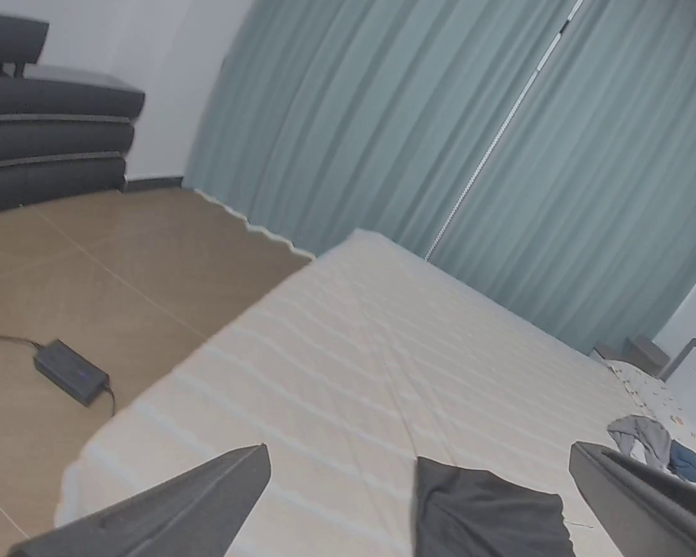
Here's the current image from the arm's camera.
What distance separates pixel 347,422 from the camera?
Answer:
about 19.1 inches
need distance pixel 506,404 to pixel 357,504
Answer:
about 20.5 inches
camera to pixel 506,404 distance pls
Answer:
about 28.1 inches
